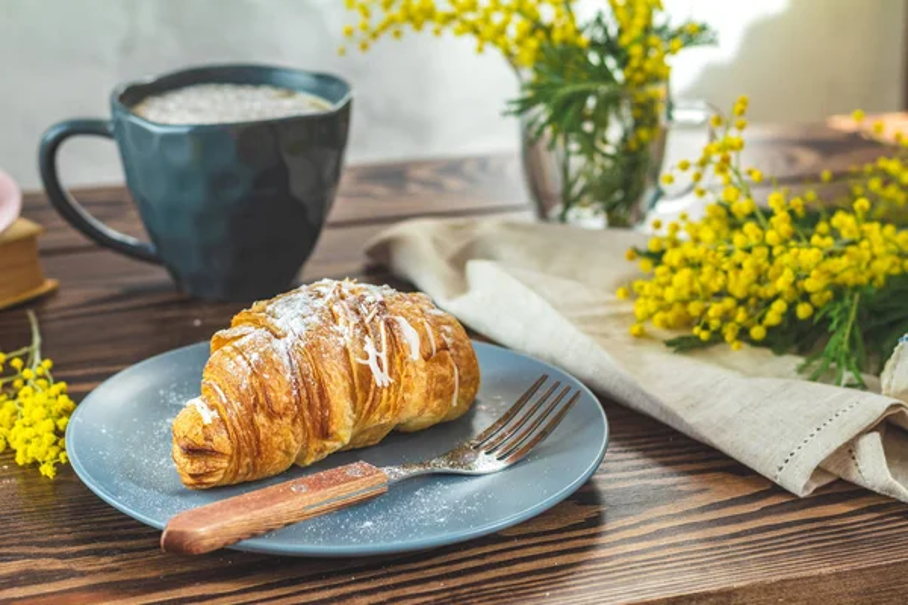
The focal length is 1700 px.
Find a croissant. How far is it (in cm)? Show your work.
Location: (321, 380)
Edge pixels: (173, 431), (463, 331)
Apparent size = √((463 − 173)² + (431 − 331)²) = 307 px
Real size ≈ 11.8 cm
Depth = focal length × real size ÷ apparent size = 1700 × 11.8 ÷ 307 = 65.3 cm
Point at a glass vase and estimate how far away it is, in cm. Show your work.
Location: (607, 162)
Edge pixels: (533, 201), (712, 109)
Apparent size = √((712 − 533)² + (201 − 109)²) = 201 px
Real size ≈ 11.0 cm
Depth = focal length × real size ÷ apparent size = 1700 × 11.0 ÷ 201 = 93.0 cm
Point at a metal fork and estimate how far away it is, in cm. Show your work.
Location: (366, 478)
Edge pixels: (161, 545), (578, 397)
Apparent size = √((578 − 161)² + (545 − 397)²) = 442 px
Real size ≈ 15.7 cm
Depth = focal length × real size ÷ apparent size = 1700 × 15.7 ÷ 442 = 60.4 cm
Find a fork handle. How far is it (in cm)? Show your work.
Location: (270, 507)
Edge pixels: (161, 540), (385, 474)
Apparent size = √((385 − 161)² + (540 − 474)²) = 234 px
Real size ≈ 8.0 cm
Depth = focal length × real size ÷ apparent size = 1700 × 8.0 ÷ 234 = 58.1 cm
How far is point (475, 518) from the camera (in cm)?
60.3
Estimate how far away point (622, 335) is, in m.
0.788
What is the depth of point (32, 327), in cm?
82.2
